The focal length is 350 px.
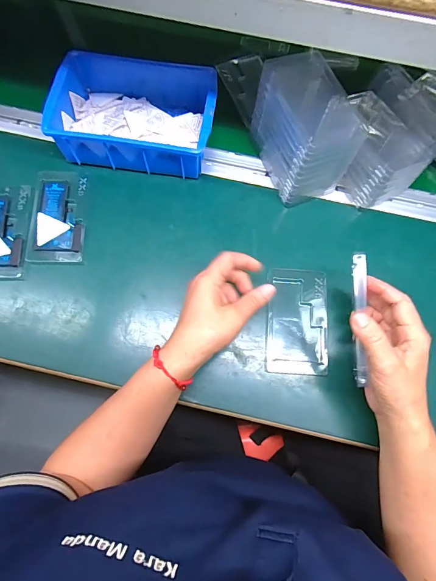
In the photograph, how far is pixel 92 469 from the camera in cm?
34.8

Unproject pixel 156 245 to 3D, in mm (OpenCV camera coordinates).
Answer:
(-79, -58, 447)

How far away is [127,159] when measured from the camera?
448 millimetres

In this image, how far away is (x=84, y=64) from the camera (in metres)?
0.46

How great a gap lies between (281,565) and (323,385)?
21.7 centimetres

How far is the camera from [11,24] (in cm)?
71.3

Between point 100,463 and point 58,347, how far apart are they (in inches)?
5.67

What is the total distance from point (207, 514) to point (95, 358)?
23.2cm

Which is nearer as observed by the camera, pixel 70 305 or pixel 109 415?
pixel 109 415

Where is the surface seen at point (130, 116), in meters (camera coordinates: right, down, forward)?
(-0.117, -0.232, 0.465)

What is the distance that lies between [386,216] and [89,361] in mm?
430

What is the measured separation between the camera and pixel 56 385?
1.17 m

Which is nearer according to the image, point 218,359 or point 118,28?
point 218,359

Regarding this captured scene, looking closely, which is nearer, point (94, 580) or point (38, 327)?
point (94, 580)

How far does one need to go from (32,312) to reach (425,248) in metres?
0.51

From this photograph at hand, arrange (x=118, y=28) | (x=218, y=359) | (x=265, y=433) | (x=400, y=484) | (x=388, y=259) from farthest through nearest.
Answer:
(x=118, y=28) > (x=265, y=433) > (x=388, y=259) > (x=218, y=359) > (x=400, y=484)

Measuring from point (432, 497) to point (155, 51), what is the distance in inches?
39.96

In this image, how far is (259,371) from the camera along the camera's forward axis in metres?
0.42

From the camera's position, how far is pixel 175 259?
0.44 meters

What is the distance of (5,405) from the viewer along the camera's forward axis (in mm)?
1080

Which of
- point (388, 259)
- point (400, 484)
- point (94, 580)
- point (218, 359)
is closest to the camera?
point (94, 580)

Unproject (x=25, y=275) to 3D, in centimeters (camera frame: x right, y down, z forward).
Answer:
(-24.2, -1.9, 43.8)

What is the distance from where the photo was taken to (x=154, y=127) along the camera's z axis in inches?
18.30
